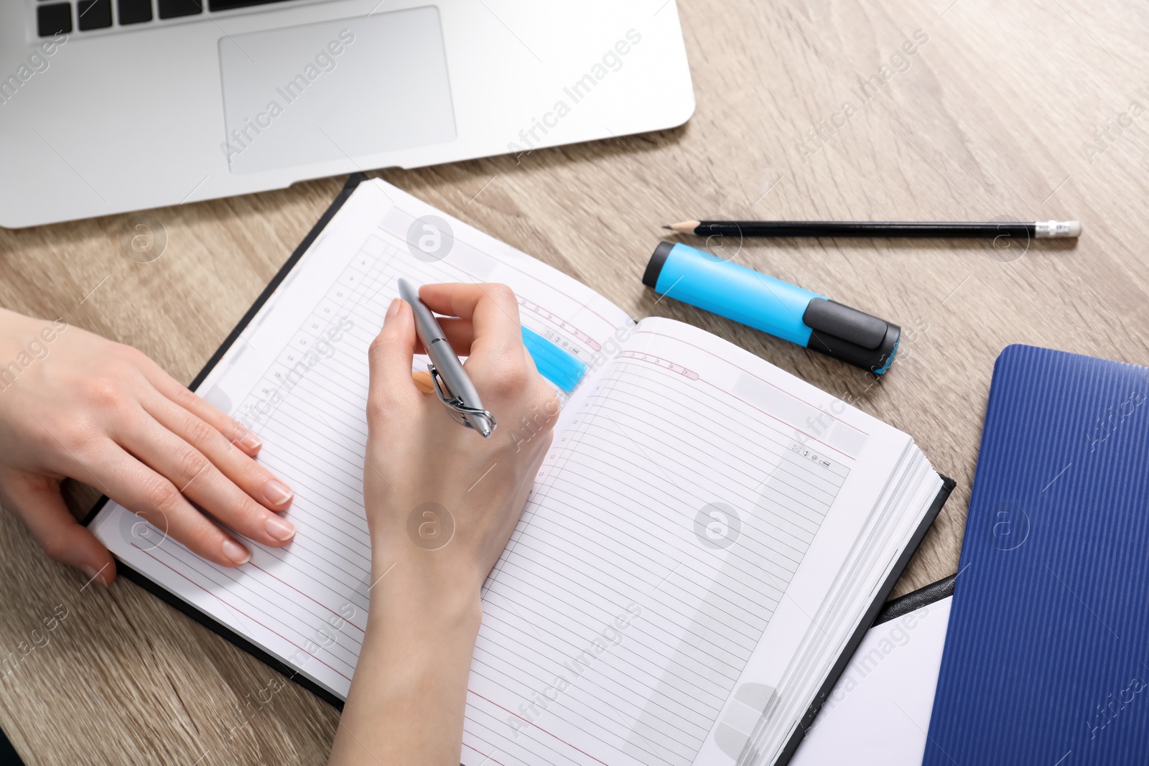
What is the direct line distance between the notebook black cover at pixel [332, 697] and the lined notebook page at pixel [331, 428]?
0.106m

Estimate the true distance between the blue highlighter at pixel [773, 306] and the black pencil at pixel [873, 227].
0.062m

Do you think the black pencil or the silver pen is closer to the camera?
The silver pen

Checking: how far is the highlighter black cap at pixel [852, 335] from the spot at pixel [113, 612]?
0.321m

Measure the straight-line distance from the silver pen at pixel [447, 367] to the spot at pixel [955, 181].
0.245m

